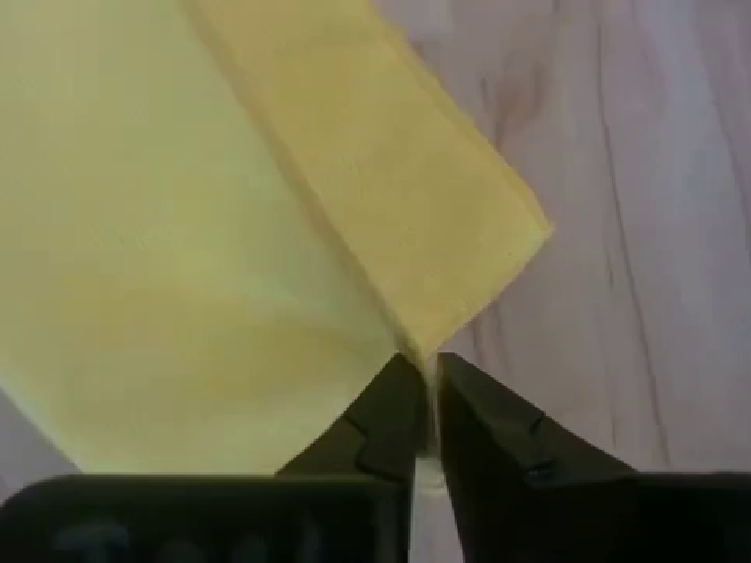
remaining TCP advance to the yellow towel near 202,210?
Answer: 2.5 in
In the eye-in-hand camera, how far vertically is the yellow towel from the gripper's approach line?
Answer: up 0.8 in
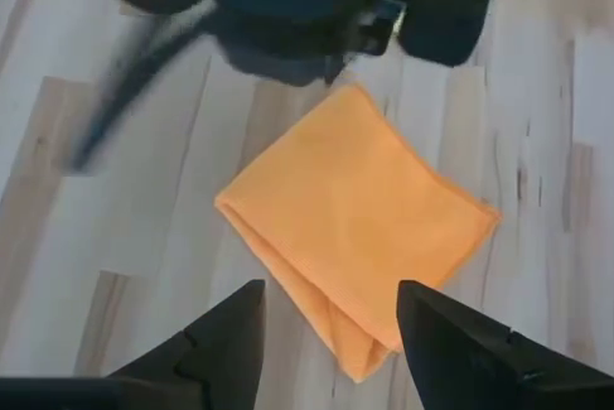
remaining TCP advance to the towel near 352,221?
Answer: 9.2 in
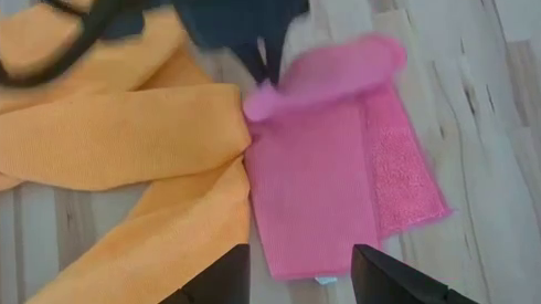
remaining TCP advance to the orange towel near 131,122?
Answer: 10.1 in
